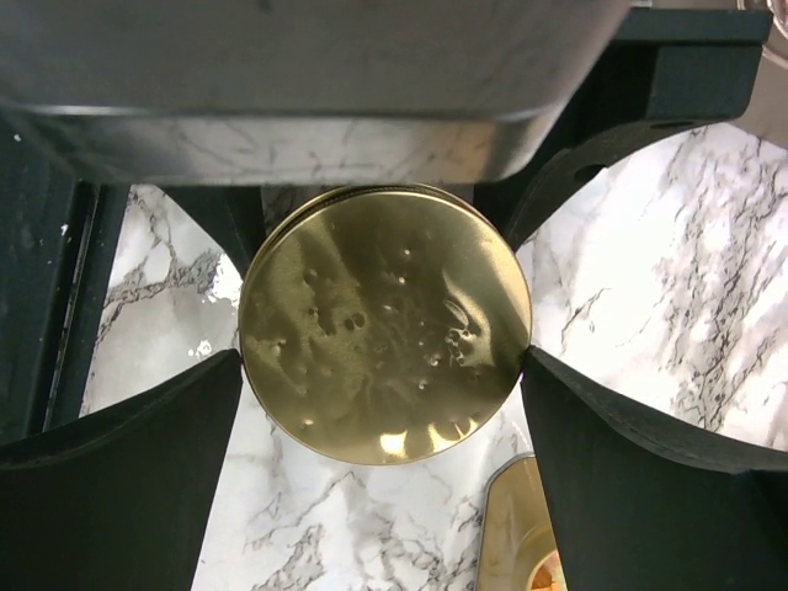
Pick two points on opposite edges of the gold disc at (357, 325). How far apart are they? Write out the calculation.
Actual size ≈ 8.0 cm
Edges: (240, 329), (531, 321)
Apparent size = √((531 - 240)² + (329 - 321)²) = 291 px
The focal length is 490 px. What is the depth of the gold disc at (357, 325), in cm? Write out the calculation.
Distance = focal length × actual size / apparent size = 490 × 8.0 / 291 = 13.5 cm
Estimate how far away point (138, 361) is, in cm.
20.4
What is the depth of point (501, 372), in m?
0.141
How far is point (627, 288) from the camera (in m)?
0.206
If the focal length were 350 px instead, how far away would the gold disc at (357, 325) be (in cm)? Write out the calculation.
Distance = focal length × actual size / apparent size = 350 × 8.0 / 291 = 9.6 cm
